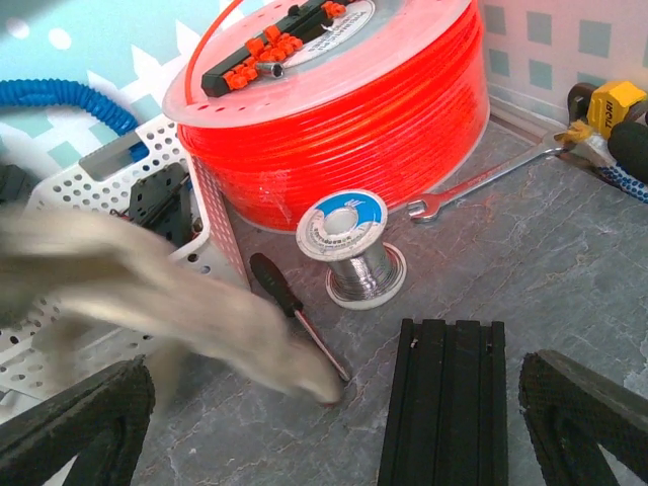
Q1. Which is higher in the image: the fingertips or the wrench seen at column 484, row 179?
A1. the wrench seen at column 484, row 179

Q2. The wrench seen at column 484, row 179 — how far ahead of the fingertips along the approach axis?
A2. around 0.245 m

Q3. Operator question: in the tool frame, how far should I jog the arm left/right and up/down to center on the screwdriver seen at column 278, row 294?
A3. left 0.038 m, then down 0.105 m

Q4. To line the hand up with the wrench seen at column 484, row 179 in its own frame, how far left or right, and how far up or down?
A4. right 0.130 m, then down 0.029 m

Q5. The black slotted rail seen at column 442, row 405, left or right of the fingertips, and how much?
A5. right 0.063 m

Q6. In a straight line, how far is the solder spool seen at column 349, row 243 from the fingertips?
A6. around 0.158 m

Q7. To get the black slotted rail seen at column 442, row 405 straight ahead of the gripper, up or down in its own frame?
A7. down

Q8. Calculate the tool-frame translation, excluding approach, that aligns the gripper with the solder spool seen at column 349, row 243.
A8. right 0.014 m, then down 0.041 m

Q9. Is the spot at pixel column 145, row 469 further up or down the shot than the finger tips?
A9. down

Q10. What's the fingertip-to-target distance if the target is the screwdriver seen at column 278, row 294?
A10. around 0.219 m

